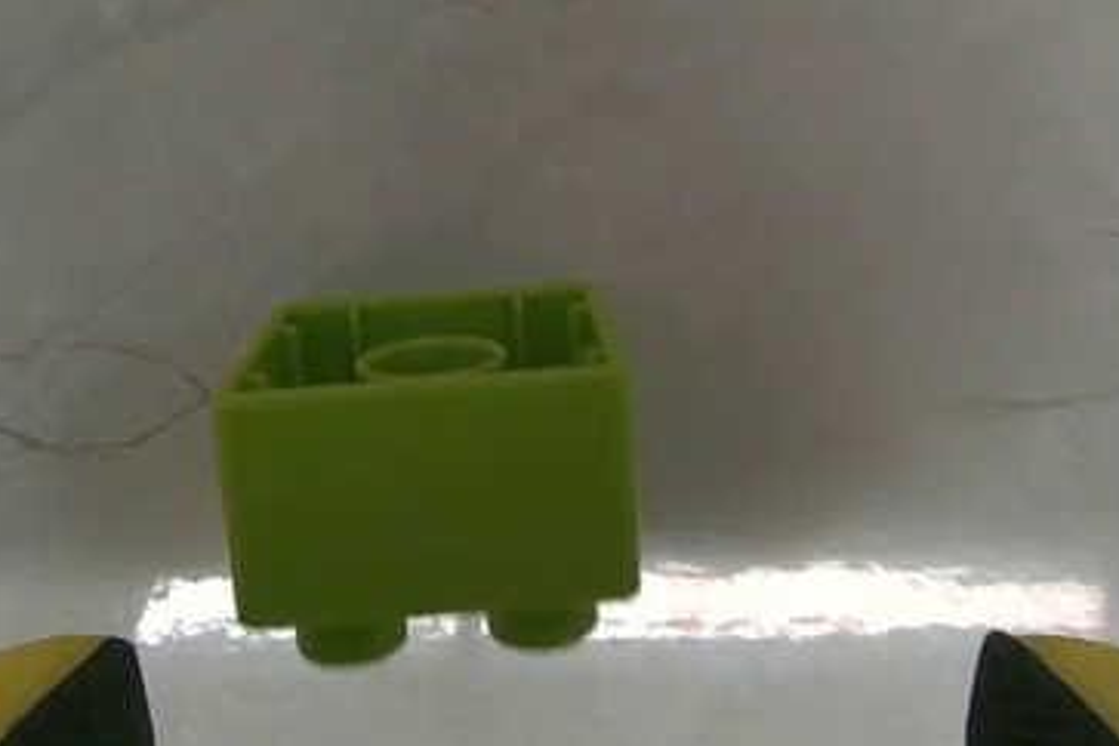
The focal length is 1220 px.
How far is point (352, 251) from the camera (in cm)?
11.9
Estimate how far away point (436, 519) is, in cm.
9.1
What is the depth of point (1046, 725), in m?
0.080
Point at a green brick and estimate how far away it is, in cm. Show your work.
Position in the image: (426, 454)
Opposite edges: (223, 489), (632, 460)
Apparent size = √((632 - 223)² + (489 - 460)²) = 410 px
True size ≈ 3.1 cm
Distance = focal length · true size / apparent size = 1220 · 3.1 / 410 = 9.2 cm
